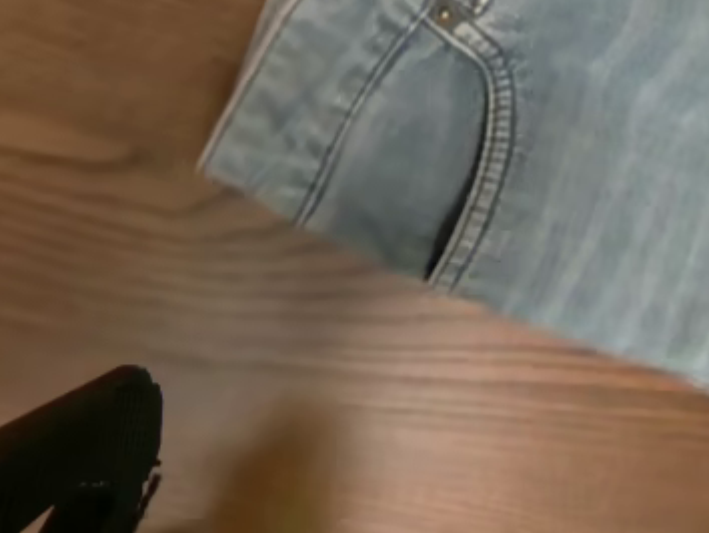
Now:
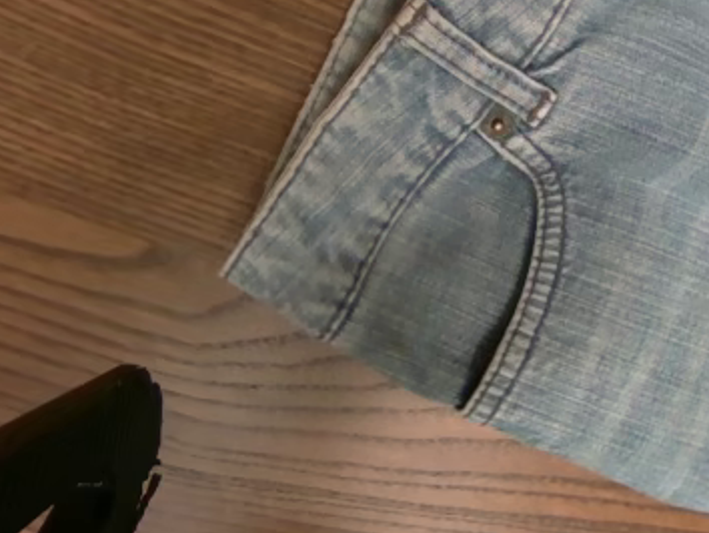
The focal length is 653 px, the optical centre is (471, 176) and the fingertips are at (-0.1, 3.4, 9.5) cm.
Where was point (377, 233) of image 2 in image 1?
[342, 120]
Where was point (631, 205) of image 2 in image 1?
[575, 86]
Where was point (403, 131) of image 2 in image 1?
[357, 22]
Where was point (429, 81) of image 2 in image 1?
out of view
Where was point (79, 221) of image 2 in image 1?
[65, 128]
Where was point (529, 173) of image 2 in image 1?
[478, 59]
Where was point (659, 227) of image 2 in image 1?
[602, 105]
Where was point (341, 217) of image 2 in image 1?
[306, 106]
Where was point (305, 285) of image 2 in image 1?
[277, 170]
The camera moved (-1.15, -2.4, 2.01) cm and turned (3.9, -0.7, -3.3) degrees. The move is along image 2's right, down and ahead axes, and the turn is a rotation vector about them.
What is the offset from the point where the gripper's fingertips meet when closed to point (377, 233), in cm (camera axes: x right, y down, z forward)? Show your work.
Match in image 1: (342, 120)
Lens distortion: small
Without the rotation = (342, 120) rotated by (-3.9, 0.7, 3.3) degrees = (353, 158)
Disparity in y = 158 − 233 = -75 px
Pixels from centre = 158 − 176 = -18 px
Depth = (focal length × move down − pixels from centre × move ahead) / disparity = (653 × (-2.4) − (-18) × 2.01) / (-75) = (-1567.2 − (-36.18)) / (-75) = -1531.02 / (-75) = 20.4 cm
Right of the camera = (x − centre x) × depth / focal length = (377 − 471) × 20.4 / 653 = -2.9 cm
Down from the camera = (y − centre y) × depth / focal length = (233 − 176) × 20.4 / 653 = 1.8 cm
Offset = (right, down, depth) − fingertips = (-2.9, 1.8, 20.4) − (-0.1, 3.4, 9.5) = (-2.8, -1.6, 10.9) cm
Between the fingers? no
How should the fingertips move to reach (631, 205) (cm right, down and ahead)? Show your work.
Match in image 1: (575, 86)
Lens distortion: small
Without the rotation = (575, 86) rotated by (-3.9, 0.7, 3.3) degrees = (586, 137)
Disparity in y = 137 − 205 = -68 px
Pixels from centre = 137 − 176 = -39 px
Depth = (focal length × move down − pixels from centre × move ahead) / disparity = (653 × (-2.4) − (-39) × 2.01) / (-68) = (-1567.2 − (-78.39)) / (-68) = -1488.81 / (-68) = 21.9 cm
Right of the camera = (x − centre x) × depth / focal length = (631 − 471) × 21.9 / 653 = 5.4 cm
Down from the camera = (y − centre y) × depth / focal length = (205 − 176) × 21.9 / 653 = 1.0 cm
Offset = (right, down, depth) − fingertips = (5.4, 1.0, 21.9) − (-0.1, 3.4, 9.5) = (5.5, -2.4, 12.4) cm
Between the fingers? no
